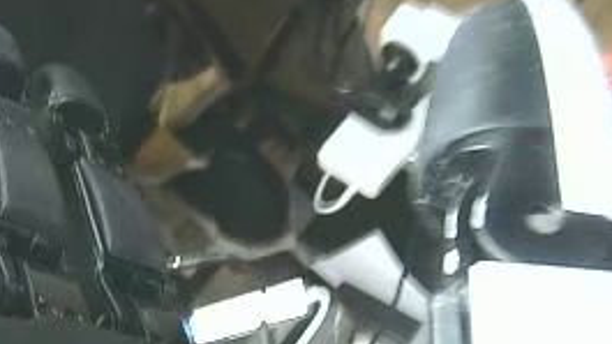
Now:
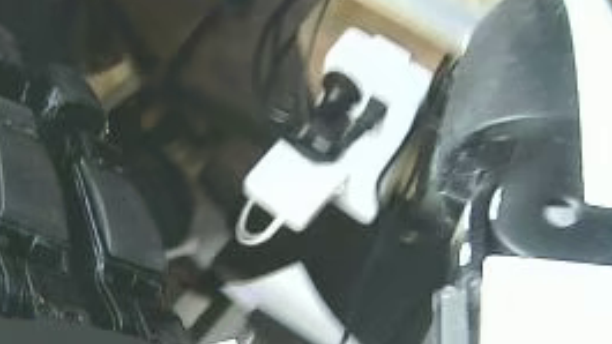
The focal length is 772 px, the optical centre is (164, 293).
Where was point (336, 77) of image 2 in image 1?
[392, 48]
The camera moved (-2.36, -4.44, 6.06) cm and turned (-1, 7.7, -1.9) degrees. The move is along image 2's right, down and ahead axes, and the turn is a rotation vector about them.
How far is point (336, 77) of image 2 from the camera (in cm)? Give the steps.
Same point in image 1: (392, 48)
Lens distortion: small
Without the rotation = (392, 48) rotated by (1, -7.7, 1.9) degrees = (292, 47)
Disparity in x = 292 - 336 = -44 px
Pixels from centre = 292 - 164 = 128 px
Depth = (focal length * move right - pixels from centre * move ahead) / disparity = (772 * (-2.36) - 128 * 6.06) / (-44) = (-1821.92 - 775.68) / (-44) = -2597.6 / (-44) = 59.0 cm
